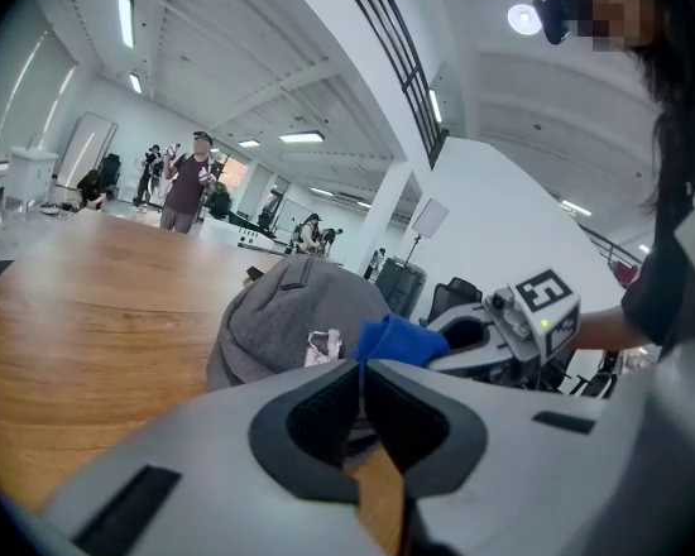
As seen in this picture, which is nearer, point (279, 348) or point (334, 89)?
point (279, 348)

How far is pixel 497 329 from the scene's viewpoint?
0.184m

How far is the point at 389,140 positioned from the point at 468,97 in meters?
3.107

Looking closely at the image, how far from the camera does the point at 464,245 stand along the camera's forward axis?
2.546 metres

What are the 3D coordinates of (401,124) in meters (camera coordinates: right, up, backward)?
(0.624, 1.852, -1.840)

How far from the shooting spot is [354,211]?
4.649 meters

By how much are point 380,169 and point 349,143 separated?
2.416 ft

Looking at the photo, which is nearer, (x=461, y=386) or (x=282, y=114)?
(x=461, y=386)

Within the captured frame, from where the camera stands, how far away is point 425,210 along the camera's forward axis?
1.867 metres

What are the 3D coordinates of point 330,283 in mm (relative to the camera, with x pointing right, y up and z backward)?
(-30, -10, -335)

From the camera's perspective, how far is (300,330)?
0.779 feet

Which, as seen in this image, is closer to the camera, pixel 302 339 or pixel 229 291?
pixel 302 339

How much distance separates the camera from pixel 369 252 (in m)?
2.542

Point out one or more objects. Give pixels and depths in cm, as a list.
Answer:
- backpack (295, 314): 24.5 cm
- cloth (399, 341): 18.5 cm

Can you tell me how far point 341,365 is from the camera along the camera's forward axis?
0.335 ft

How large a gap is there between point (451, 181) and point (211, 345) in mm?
3587

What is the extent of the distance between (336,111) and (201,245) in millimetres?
2694

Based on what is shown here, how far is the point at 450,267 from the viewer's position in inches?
103.43
